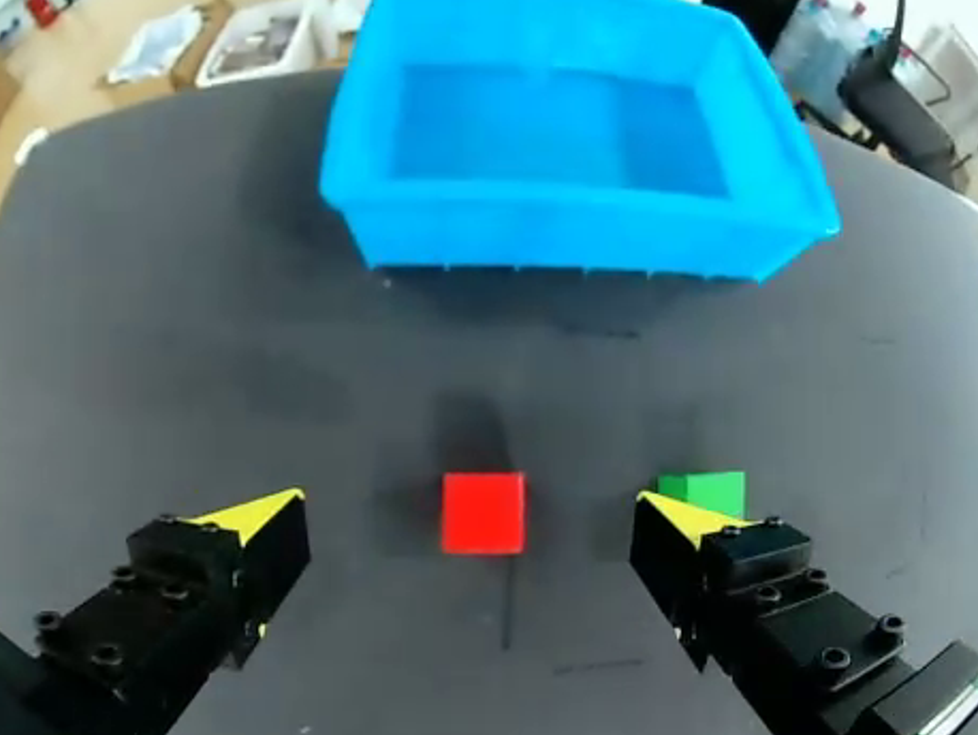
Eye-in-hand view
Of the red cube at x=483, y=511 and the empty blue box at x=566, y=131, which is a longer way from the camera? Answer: the empty blue box
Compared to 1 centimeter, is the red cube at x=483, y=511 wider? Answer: yes
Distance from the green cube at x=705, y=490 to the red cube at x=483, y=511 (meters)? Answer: 0.093 meters
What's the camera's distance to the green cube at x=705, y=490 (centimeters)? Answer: 16.1 centimeters
